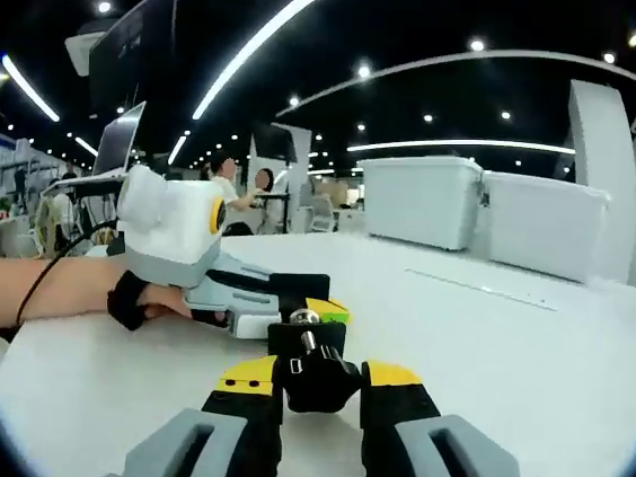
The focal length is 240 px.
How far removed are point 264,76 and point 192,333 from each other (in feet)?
13.135

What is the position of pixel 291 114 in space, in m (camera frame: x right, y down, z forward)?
(-0.569, -2.602, 4.492)

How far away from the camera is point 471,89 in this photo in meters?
2.565

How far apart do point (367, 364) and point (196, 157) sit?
5741 millimetres

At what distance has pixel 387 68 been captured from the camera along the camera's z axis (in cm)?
252.0

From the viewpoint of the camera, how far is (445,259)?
1.742 feet

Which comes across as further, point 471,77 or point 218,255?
point 471,77

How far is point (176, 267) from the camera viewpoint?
127mm

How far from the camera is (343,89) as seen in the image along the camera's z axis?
11.656ft

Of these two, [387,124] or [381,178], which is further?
[387,124]

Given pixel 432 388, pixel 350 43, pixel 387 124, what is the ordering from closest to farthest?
pixel 432 388 < pixel 350 43 < pixel 387 124

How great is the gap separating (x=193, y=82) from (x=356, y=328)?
4.117 m

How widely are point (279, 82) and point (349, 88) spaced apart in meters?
1.185

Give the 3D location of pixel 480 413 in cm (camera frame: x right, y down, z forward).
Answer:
(10.0, 10.8, 9.0)

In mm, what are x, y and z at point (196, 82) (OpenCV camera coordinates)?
(-1923, -2458, 2794)

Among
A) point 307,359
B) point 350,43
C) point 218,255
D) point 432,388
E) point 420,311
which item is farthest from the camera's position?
point 350,43

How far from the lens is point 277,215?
235.3 centimetres

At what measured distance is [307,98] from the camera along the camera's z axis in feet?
12.188

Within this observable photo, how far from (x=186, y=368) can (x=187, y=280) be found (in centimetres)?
6.1

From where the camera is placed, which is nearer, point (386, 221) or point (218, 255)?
point (218, 255)

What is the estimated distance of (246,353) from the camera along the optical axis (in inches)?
6.04

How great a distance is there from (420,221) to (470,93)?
3.645 metres

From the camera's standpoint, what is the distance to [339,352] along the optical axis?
0.140 metres
